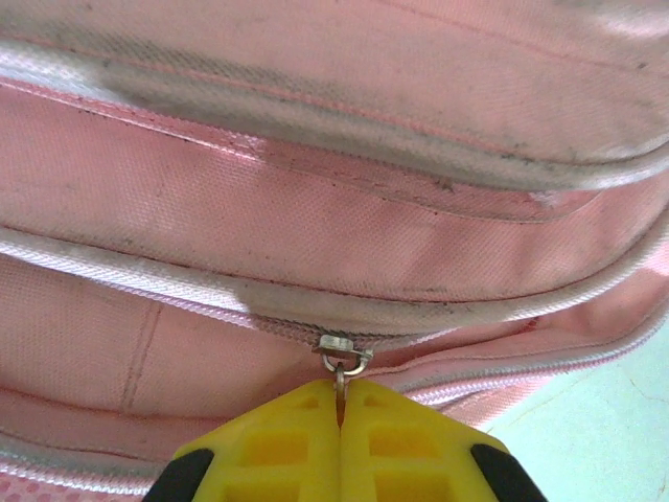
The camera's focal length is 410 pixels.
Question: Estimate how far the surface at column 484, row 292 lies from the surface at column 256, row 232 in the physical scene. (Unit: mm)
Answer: about 56mm

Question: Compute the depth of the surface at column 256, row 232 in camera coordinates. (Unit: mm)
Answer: about 92mm

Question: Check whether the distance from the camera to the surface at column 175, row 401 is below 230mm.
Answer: yes

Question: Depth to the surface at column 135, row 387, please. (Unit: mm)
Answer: about 99mm

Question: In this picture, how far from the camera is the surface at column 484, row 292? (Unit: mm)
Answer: about 99mm

